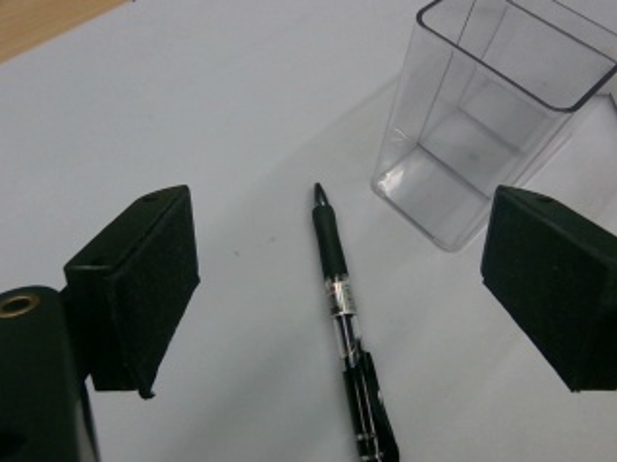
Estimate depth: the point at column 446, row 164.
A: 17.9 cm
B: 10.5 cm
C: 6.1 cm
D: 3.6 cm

A

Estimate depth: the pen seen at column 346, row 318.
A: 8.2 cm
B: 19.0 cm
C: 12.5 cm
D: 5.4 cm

B

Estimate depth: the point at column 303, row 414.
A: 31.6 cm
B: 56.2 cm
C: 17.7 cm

C

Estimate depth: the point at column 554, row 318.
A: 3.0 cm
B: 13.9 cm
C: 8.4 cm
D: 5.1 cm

C

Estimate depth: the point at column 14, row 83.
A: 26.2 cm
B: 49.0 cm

A

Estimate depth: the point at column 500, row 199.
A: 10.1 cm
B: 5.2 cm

A

